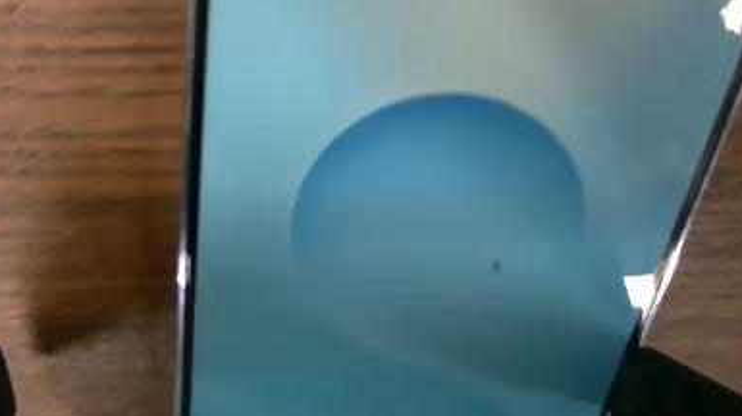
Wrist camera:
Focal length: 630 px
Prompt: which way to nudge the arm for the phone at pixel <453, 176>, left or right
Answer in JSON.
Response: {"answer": "right"}

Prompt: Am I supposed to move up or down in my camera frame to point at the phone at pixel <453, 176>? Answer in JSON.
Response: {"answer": "up"}

